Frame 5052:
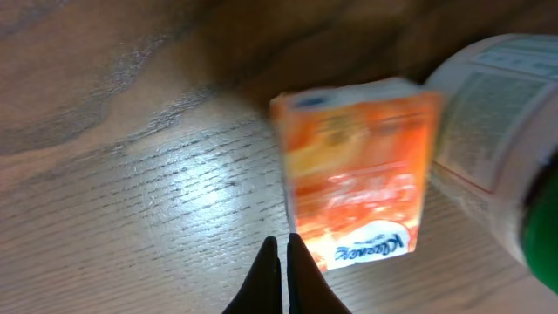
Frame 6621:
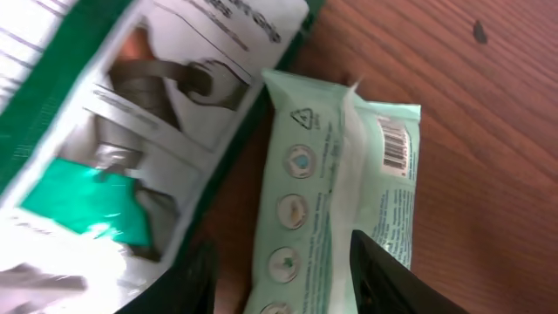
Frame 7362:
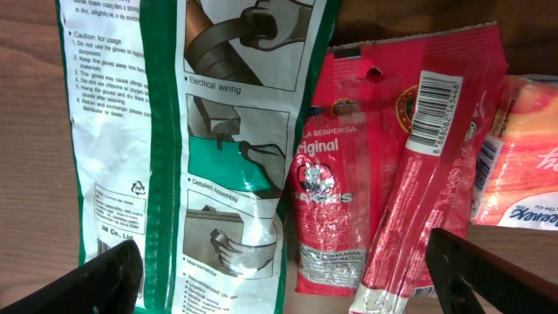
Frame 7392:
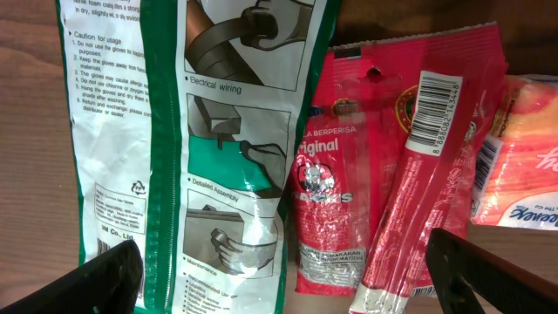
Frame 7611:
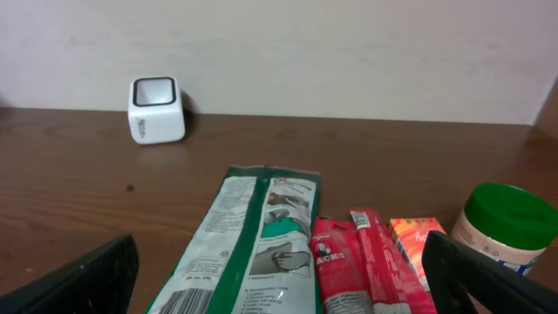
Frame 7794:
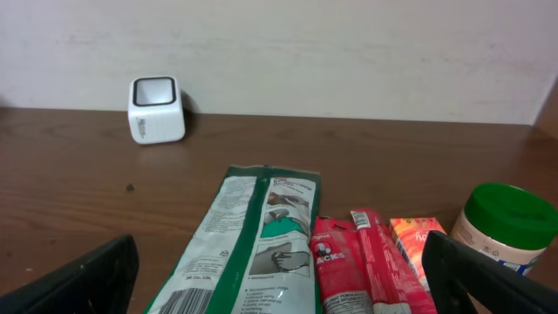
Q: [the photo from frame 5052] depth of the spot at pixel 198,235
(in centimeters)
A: 14.0
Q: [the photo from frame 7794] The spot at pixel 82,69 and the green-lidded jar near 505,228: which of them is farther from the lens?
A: spot at pixel 82,69
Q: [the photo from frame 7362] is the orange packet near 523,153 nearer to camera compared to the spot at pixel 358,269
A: yes
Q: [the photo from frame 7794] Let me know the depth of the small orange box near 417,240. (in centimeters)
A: 28.7
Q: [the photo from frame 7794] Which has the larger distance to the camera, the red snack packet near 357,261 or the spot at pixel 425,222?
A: spot at pixel 425,222
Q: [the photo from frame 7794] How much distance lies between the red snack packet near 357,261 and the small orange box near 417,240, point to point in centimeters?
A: 7.4
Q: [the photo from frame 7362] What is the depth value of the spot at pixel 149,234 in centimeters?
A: 15.5
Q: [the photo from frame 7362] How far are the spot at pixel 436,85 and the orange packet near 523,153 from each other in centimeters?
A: 5.6
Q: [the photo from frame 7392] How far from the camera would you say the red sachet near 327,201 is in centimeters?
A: 14.6
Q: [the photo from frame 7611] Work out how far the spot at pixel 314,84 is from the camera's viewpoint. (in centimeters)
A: 58.6
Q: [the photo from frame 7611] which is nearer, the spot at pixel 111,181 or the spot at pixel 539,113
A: spot at pixel 111,181
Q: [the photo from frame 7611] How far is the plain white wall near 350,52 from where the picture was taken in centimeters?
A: 55.2
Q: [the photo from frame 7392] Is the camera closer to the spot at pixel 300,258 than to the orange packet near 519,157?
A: no
